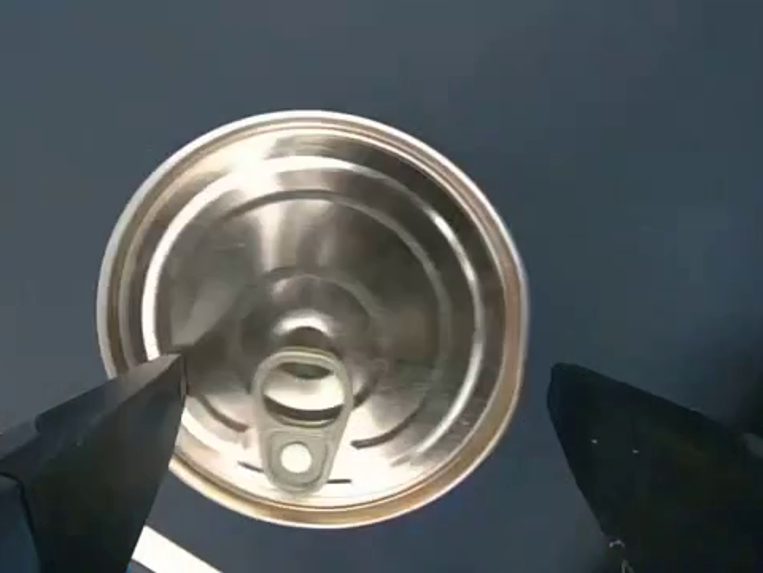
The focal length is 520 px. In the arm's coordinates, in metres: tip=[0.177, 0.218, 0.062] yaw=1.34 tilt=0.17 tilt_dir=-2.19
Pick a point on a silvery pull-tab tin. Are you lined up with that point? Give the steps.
Silvery pull-tab tin: pixel (313, 311)
Going straight down, the gripper lands at: (370, 378)
Error right in the picture ≈ -0.012 m
Error up in the picture ≈ 0.015 m
Picture right, in the arm's axes = (cos(yaw), sin(yaw)) = (cos(1.34), sin(1.34)) = (0.229, 0.973)
Picture up, in the arm's axes = (-sin(yaw), cos(yaw)) = (-0.973, 0.229)
Move = error right · picture right + error up · picture up = -0.012 · (0.229, 0.973) + 0.015 · (-0.973, 0.229) = (-0.017, -0.008) m
Goal = tip + move = (0.177, 0.218) + (-0.017, -0.008) = (0.160, 0.210) m
Length of the move = √((-0.017)² + (-0.008)²) = 0.019 m
Lined up (within 0.02 m)? 0.019 < 0.02, so yes
